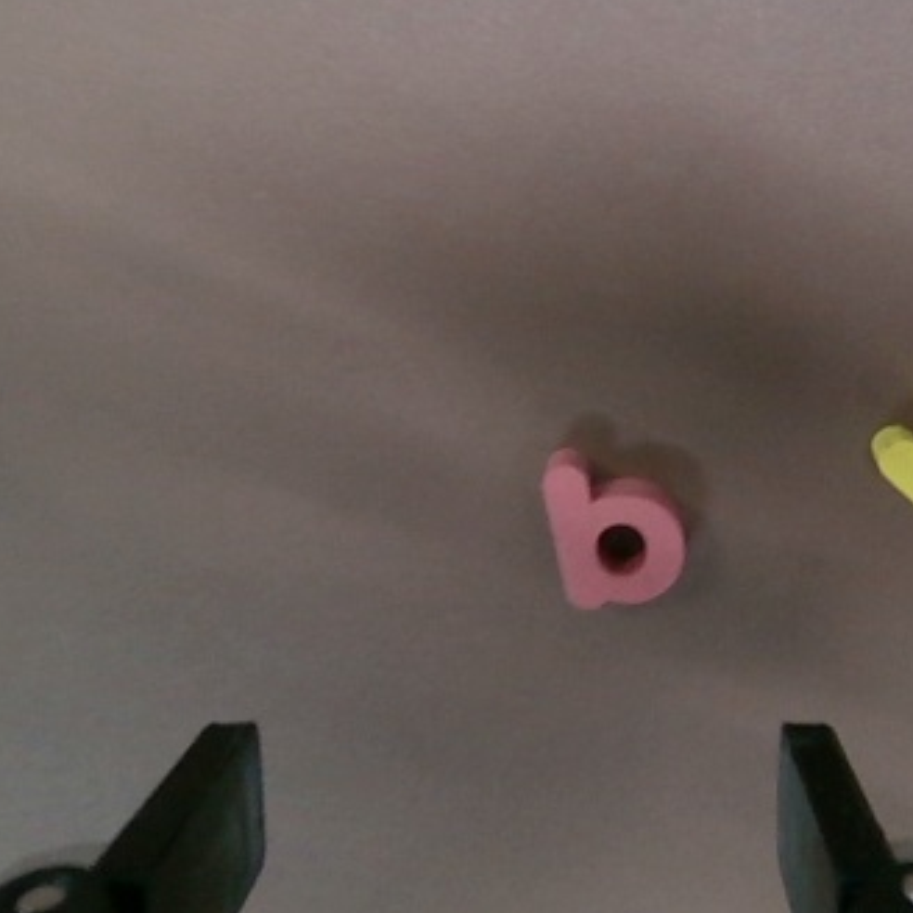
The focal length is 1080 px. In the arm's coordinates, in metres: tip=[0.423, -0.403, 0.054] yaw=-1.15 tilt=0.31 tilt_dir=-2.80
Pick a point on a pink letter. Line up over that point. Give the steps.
Pink letter: pixel (610, 530)
Going straight down, the gripper lands at: (542, 552)
Gap right in the picture ≈ 0.014 m
Gap up in the picture ≈ 0.005 m
Picture right, in the arm's axes = (cos(yaw), sin(yaw)) = (cos(-1.15), sin(-1.15)) = (0.408, -0.913)
Picture up, in the arm's axes = (-sin(yaw), cos(yaw)) = (0.913, 0.408)
Move = gap right * picture right + gap up * picture up = 0.014 * (0.408, -0.913) + 0.005 * (0.913, 0.408) = (0.010, -0.011) m
Goal = tip + move = (0.423, -0.403) + (0.010, -0.011) = (0.433, -0.414) m
Length of the move = sqrt(0.010^2 + (-0.011)^2) = 0.015 m
Lined up before moving (within 0.02 m)? 0.015 < 0.02, so yes
